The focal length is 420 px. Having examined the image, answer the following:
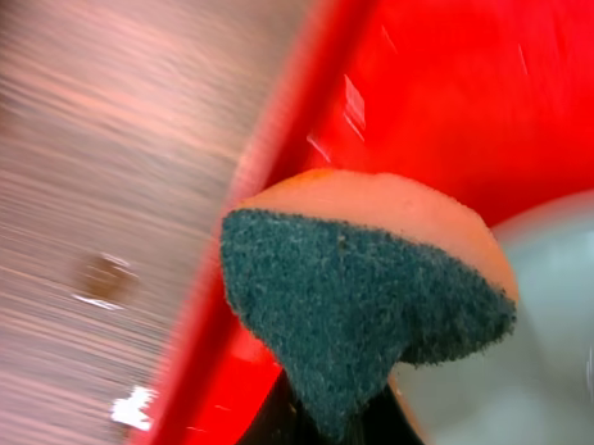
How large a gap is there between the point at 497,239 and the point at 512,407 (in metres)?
0.06

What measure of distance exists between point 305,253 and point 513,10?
114 mm

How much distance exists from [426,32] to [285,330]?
0.11m

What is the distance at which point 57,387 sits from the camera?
0.489 feet

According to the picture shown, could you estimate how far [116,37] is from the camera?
0.14m

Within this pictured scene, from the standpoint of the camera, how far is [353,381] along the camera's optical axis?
6.8 centimetres

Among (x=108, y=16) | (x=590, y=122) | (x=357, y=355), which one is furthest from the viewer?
(x=108, y=16)

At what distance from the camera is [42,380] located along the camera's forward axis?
5.89 inches

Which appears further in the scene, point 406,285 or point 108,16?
point 108,16

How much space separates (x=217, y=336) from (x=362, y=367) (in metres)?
0.08

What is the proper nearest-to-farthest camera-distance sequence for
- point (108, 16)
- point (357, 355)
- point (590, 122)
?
point (357, 355)
point (590, 122)
point (108, 16)

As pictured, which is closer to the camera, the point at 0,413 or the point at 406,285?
the point at 406,285

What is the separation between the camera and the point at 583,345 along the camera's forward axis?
0.12 m

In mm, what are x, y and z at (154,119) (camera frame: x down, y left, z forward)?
(-34, 47, 143)

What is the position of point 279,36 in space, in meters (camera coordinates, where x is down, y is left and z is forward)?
(-0.061, 0.006, 0.137)

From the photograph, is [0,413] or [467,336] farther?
[0,413]

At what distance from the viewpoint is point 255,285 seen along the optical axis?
7.2cm

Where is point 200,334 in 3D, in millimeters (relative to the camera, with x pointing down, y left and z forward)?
(37, 31, 140)

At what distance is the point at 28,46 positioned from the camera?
0.15 meters

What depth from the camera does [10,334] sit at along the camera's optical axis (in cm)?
15.0

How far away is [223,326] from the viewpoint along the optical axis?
13.8 centimetres

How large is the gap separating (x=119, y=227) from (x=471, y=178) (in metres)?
0.12
